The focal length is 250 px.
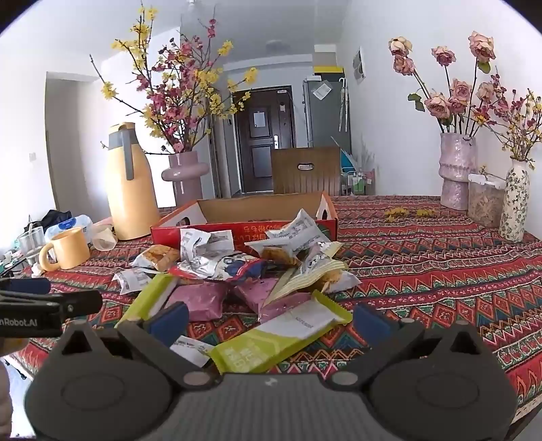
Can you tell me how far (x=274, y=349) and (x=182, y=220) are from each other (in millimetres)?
407

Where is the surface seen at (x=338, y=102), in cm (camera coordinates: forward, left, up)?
(274.7, -83.5, 179.6)

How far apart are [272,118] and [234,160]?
3.688 ft

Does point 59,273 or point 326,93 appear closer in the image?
point 59,273

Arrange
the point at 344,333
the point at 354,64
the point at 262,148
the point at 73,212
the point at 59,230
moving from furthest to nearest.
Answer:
1. the point at 262,148
2. the point at 73,212
3. the point at 354,64
4. the point at 59,230
5. the point at 344,333

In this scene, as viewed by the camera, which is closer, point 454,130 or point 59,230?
point 59,230

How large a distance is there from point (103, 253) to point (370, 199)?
79.3 cm

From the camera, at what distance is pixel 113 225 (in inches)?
23.04

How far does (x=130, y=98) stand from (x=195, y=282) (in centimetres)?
344.6

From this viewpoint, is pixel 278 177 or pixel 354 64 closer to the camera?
pixel 278 177

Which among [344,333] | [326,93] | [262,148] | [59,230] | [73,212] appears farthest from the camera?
[262,148]

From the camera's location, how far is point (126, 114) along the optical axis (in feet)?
8.555

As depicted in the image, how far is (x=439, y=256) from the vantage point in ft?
1.211

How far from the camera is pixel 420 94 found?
95.0 cm

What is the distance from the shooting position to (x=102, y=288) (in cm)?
35.7

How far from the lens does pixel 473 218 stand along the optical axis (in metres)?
0.518

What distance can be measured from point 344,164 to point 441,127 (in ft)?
6.148

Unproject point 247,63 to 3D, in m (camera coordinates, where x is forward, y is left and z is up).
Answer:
(3.723, 0.457, 3.297)

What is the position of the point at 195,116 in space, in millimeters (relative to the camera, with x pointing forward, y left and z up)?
(620, 216, 361)

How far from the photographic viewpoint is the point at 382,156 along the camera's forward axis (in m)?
1.754

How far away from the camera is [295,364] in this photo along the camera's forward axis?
21.1cm

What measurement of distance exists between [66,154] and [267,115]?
12.286ft

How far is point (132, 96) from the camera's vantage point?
2521 mm
